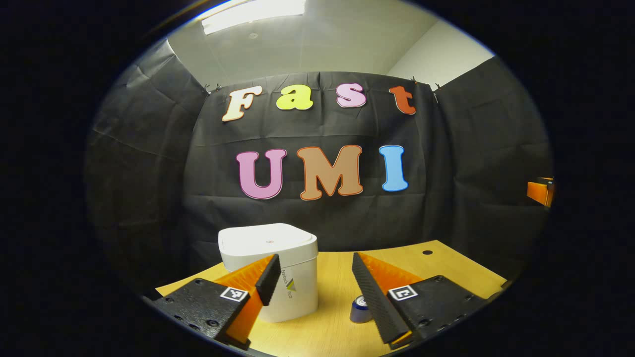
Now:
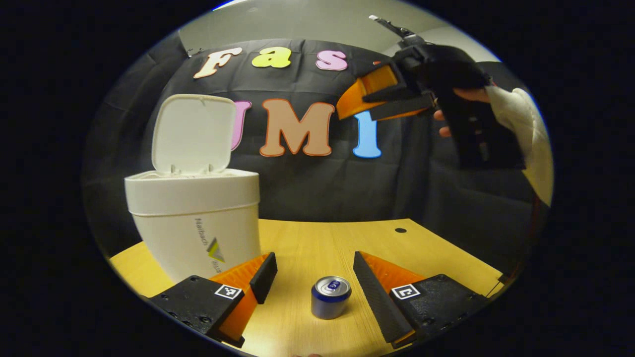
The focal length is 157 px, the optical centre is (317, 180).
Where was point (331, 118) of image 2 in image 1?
[360, 159]
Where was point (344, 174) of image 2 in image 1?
[376, 207]
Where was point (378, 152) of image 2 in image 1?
[405, 185]
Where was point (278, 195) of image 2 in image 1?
[319, 231]
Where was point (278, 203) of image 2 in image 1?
[321, 238]
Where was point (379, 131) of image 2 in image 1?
[404, 163]
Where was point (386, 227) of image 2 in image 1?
[415, 251]
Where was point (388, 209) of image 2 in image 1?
[417, 234]
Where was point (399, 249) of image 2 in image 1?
[423, 269]
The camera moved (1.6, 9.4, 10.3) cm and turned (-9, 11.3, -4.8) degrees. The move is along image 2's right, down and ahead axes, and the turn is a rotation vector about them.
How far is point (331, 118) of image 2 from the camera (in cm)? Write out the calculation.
In image 1: (360, 159)
Lens distortion: too large to triangulate
Estimated depth ≈ 69.5 cm
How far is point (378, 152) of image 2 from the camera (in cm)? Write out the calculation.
In image 1: (405, 185)
Lens distortion: too large to triangulate
Estimated depth ≈ 75.1 cm
